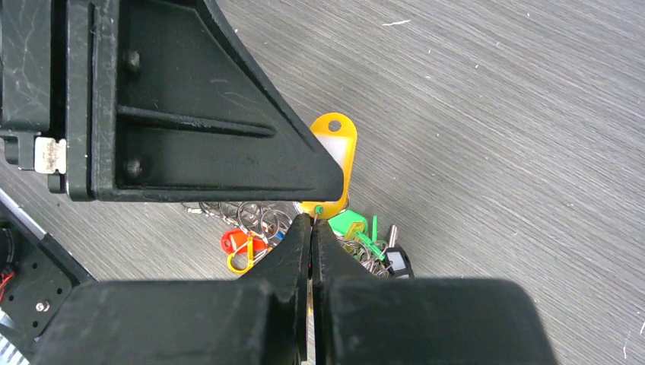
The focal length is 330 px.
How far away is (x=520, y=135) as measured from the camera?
27.3cm

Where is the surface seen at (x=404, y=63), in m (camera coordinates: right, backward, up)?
(0.078, -0.299, 0.112)

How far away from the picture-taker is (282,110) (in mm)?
117

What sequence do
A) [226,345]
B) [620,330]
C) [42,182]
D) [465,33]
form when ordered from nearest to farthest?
[226,345], [620,330], [465,33], [42,182]

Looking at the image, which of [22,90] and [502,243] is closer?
[22,90]

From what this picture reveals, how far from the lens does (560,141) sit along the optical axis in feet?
0.877

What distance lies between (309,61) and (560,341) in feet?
1.032

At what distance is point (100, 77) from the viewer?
0.084m

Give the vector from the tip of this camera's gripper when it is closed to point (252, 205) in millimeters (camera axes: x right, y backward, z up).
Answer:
(-58, -157, 0)

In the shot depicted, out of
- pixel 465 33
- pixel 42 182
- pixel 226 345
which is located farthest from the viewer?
pixel 42 182

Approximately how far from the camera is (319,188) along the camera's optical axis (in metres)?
0.127

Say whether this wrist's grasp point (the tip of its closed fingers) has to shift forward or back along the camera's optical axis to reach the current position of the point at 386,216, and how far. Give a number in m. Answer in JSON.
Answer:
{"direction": "forward", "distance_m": 0.135}

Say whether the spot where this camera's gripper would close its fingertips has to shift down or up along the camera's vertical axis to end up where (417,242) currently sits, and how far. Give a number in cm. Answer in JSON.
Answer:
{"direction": "down", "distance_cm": 2.9}

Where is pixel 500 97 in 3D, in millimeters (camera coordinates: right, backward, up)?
(156, -280, 76)

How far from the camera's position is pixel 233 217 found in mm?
308

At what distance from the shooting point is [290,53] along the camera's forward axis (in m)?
0.319

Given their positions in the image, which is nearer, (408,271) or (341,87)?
(408,271)

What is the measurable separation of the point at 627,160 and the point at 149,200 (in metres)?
0.336

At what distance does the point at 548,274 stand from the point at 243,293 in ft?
0.976

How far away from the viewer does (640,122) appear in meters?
0.259

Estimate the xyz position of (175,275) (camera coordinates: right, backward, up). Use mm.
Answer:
(-136, -311, -85)

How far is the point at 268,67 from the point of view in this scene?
1.055 ft

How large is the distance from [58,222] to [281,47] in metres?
0.295

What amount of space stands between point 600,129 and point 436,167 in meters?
0.131

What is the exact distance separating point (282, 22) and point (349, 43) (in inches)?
2.85

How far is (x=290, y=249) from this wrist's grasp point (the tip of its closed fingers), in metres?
0.048

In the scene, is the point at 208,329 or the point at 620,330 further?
the point at 620,330
